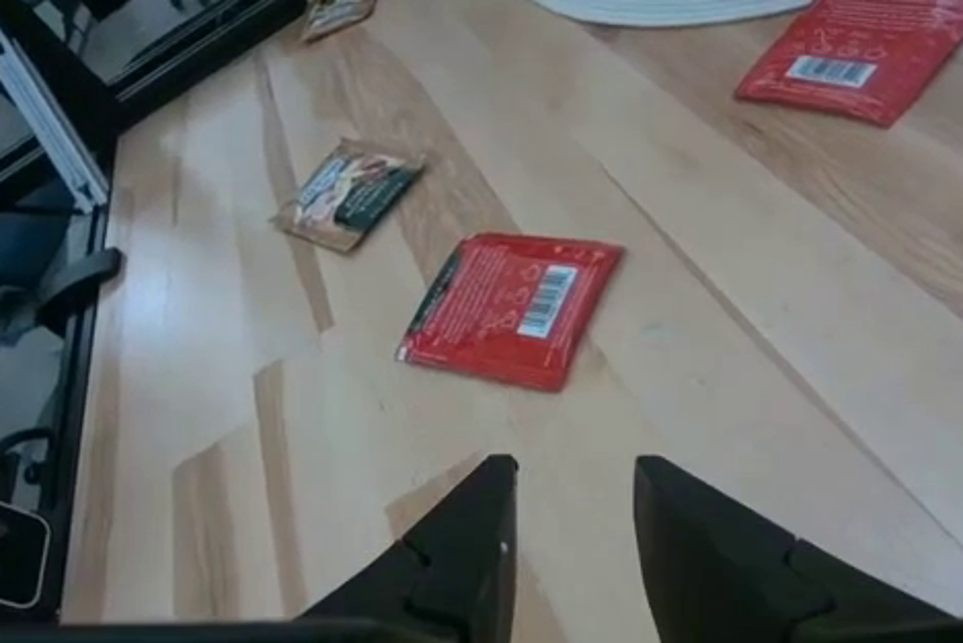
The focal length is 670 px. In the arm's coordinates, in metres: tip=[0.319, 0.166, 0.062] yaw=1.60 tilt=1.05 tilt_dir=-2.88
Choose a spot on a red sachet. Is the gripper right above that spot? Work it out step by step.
Red sachet: at (497, 327)
Where the gripper would land: (671, 615)
Gap right in the image: about -0.048 m
Gap up in the image: about 0.106 m
Image right, in the arm's axes = (cos(yaw), sin(yaw)) = (cos(1.60), sin(1.60)) = (-0.029, 1.000)
Image up, in the arm's axes = (-sin(yaw), cos(yaw)) = (-1.000, -0.029)
Move = gap right * image right + gap up * image up = -0.048 * (-0.029, 1.000) + 0.106 * (-1.000, -0.029) = (-0.105, -0.051) m
Goal = tip + move = (0.319, 0.166) + (-0.105, -0.051) = (0.214, 0.115) m
Length of the move = sqrt((-0.105)^2 + (-0.051)^2) = 0.117 m
Lined up (within 0.02 m)? 0.117 >= 0.02, so no
